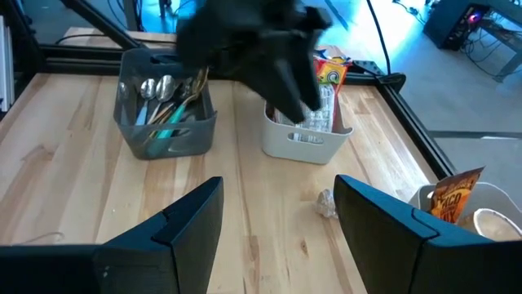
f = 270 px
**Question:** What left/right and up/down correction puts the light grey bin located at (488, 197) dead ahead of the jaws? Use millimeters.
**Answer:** 304 mm right, then 138 mm down

